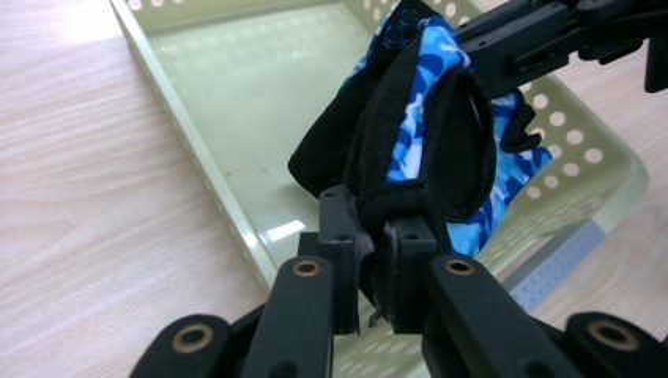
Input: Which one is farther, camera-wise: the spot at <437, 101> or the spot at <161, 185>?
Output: The spot at <161, 185>.
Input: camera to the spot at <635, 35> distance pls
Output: 11.6 cm.
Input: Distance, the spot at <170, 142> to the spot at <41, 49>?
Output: 11.0 cm.
